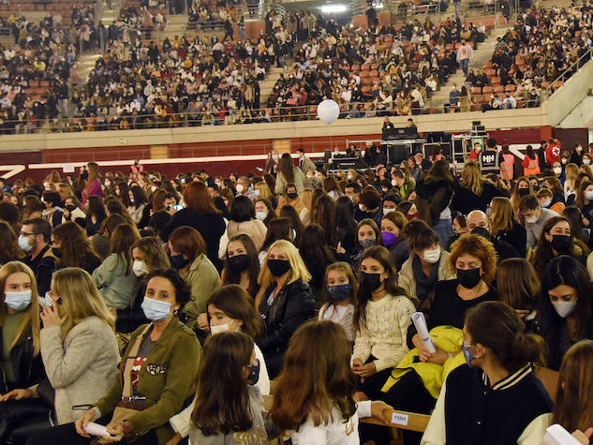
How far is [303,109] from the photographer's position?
30.3 m

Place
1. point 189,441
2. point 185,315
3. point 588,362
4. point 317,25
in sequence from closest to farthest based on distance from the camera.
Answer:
point 588,362
point 189,441
point 185,315
point 317,25

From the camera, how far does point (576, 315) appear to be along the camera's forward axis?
4871 millimetres

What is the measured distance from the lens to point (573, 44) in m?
27.1

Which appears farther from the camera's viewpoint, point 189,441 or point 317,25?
point 317,25

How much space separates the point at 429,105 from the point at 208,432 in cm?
2485

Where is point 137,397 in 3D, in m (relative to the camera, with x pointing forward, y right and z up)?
(5.28, -0.98, -1.10)

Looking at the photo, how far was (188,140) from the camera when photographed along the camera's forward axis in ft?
104

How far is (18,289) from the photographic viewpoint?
19.4ft

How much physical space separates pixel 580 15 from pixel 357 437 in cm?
2727

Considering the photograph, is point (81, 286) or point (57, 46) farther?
point (57, 46)

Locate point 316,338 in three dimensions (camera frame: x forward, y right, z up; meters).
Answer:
(4.27, 0.11, -0.61)

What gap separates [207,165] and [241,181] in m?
12.8

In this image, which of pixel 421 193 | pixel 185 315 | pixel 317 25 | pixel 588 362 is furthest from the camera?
pixel 317 25

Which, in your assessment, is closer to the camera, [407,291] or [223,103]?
[407,291]

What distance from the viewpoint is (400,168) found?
1168 centimetres

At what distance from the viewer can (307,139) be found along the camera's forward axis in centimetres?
2930

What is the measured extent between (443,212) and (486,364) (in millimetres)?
5623

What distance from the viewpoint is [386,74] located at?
29798 millimetres

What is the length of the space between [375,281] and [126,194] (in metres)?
9.19

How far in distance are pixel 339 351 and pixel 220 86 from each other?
29790 mm

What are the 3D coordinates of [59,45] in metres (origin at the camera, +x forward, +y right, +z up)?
(38.52, -10.60, 8.08)

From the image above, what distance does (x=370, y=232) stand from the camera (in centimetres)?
808
